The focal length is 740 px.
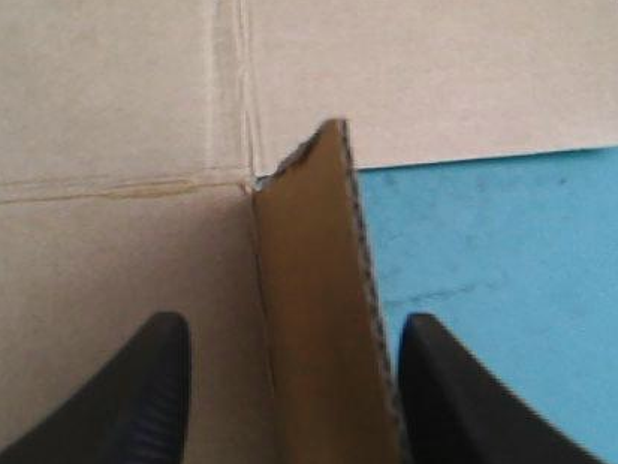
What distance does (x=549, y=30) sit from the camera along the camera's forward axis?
0.675 ft

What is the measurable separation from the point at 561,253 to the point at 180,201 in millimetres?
103

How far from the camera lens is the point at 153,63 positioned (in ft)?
0.583

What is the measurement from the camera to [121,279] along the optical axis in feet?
0.567

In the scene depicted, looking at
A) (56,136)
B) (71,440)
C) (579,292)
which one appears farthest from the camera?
(579,292)

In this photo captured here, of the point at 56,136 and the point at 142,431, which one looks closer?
the point at 142,431

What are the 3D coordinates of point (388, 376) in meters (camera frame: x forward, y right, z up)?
(0.100, 0.010, -0.019)

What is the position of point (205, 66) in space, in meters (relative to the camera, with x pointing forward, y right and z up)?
(0.181, -0.026, 0.041)

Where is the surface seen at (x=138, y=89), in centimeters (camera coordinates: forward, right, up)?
(17.7, -4.1, 3.5)

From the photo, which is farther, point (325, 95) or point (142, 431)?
point (325, 95)

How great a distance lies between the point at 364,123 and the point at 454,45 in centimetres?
3.4

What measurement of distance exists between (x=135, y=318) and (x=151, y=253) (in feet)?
0.050

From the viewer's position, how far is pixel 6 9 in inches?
6.69

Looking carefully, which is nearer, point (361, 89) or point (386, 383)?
point (386, 383)

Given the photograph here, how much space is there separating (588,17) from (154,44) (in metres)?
0.122

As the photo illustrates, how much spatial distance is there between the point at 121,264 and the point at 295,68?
65 mm

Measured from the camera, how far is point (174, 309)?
175 mm

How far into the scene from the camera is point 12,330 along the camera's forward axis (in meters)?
0.166

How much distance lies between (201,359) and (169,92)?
0.065 m

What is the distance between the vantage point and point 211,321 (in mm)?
177

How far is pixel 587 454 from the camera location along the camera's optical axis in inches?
3.29

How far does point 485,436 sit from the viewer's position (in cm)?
8.6

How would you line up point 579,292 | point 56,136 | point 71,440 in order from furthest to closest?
1. point 579,292
2. point 56,136
3. point 71,440
